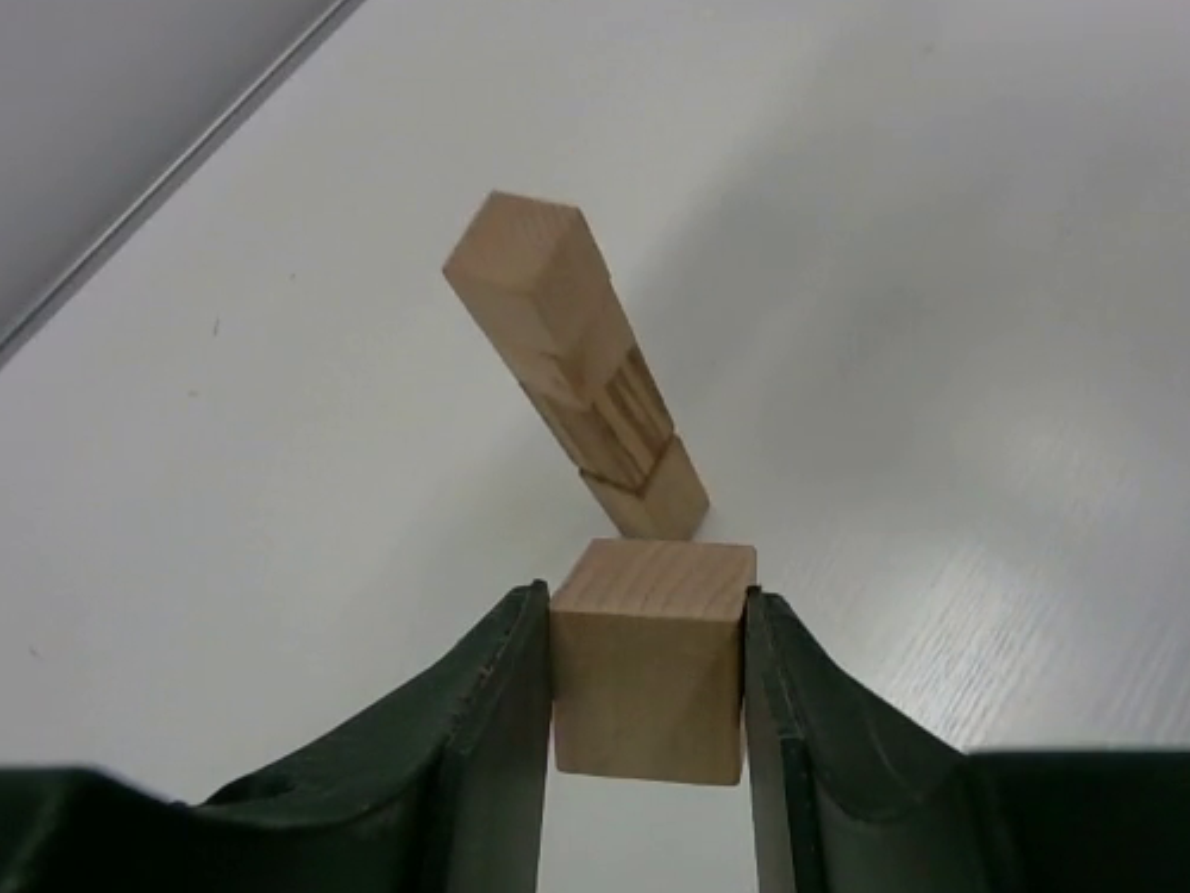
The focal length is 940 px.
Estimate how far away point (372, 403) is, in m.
0.461
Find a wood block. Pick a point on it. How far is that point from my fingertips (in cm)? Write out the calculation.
Where the fingertips would meet: pixel (649, 615), depth ≈ 14.9 cm
Wood block: pixel (648, 610), depth ≈ 13.6 cm
Ahead = object depth − fingertip depth = 13.6 − 14.9 = -1.3 cm
Right of the fingertips ≈ 0.0 cm
Down from the fingertips ≈ -0.2 cm
Distance = √(ahead² + right² + down²) = √((-1.3)² + 0.0² + (-0.2)²) = 1.3 cm
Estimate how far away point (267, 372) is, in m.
0.486
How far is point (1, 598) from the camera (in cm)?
45.8
